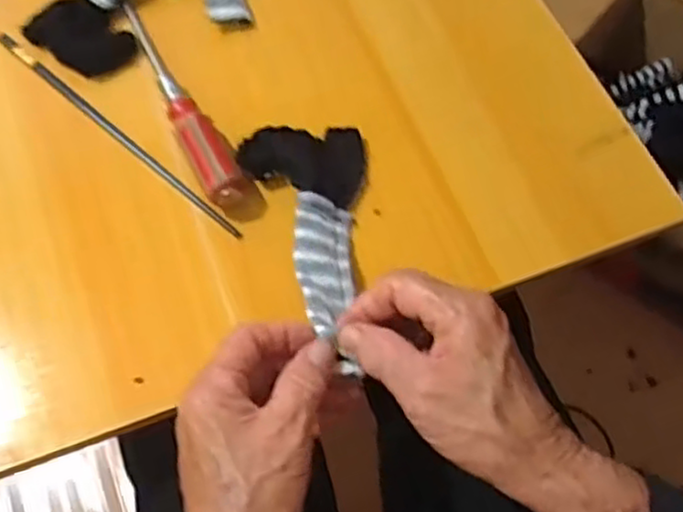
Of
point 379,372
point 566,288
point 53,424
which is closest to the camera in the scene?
point 379,372

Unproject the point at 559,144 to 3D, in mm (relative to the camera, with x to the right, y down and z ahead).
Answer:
(148, -76, 478)

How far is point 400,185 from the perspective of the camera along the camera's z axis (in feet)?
1.503

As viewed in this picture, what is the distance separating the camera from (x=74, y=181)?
46.0cm

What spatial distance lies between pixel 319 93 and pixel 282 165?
0.261 feet

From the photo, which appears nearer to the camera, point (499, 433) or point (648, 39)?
point (499, 433)

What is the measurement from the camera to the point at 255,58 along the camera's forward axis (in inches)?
20.01

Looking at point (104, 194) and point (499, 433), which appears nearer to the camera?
point (499, 433)

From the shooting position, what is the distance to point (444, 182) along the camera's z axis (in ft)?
1.514

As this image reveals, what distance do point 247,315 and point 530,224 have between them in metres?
0.189

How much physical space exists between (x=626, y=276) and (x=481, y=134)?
0.527 meters

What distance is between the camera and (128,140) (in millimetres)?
472

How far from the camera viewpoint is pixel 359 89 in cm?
49.3

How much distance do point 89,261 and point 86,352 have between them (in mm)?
59

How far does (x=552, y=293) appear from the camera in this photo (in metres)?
0.937

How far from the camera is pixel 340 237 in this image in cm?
43.1

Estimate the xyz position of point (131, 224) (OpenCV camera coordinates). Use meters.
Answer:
(-0.133, -0.020, 0.446)

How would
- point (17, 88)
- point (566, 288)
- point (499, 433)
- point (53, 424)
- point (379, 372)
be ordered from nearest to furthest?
point (499, 433), point (379, 372), point (53, 424), point (17, 88), point (566, 288)

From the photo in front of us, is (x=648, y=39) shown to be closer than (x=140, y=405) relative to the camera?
No

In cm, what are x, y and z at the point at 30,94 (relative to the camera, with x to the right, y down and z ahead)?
(-21.6, -11.2, 48.7)

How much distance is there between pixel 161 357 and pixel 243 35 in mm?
245

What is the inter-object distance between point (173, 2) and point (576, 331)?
0.675 m

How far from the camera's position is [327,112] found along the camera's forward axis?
1.616 feet
